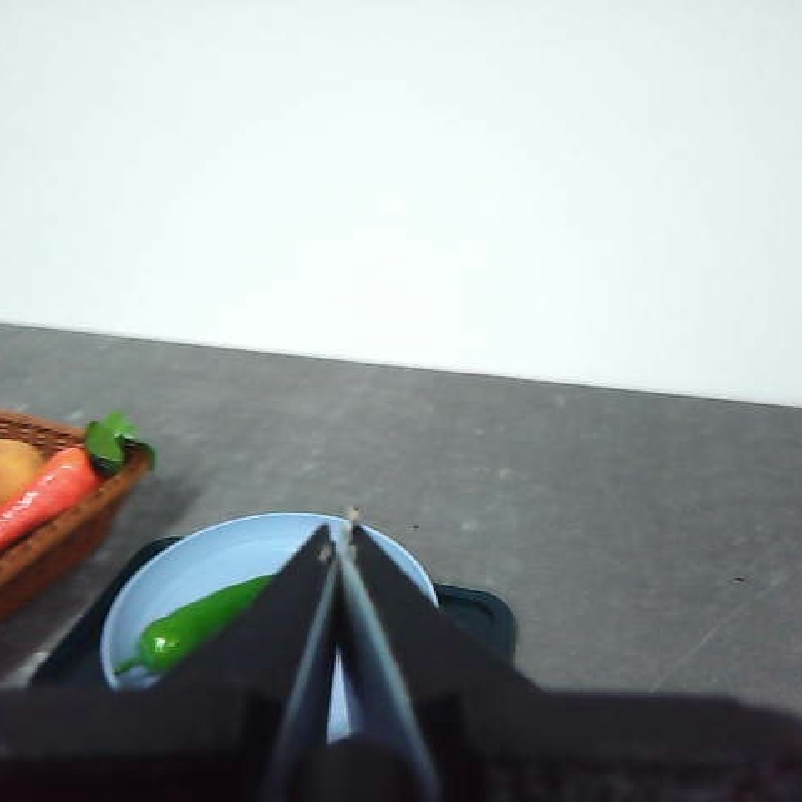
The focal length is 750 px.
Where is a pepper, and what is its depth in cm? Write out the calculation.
Location: (171, 635)
Opposite edges: (120, 674), (254, 578)
Size in pixels = sqrt((254 - 120)^2 + (674 - 578)^2) = 165 px
Actual size: about 9.5 cm
Distance = focal length * actual size / size in pixels = 750 * 9.5 / 165 = 43.2 cm
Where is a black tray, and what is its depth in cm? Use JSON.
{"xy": [480, 614], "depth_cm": 48.4}
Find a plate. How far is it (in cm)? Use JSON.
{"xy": [238, 550], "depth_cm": 51.8}
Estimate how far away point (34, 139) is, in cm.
82.9
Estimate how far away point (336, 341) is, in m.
0.832
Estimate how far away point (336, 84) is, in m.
0.706
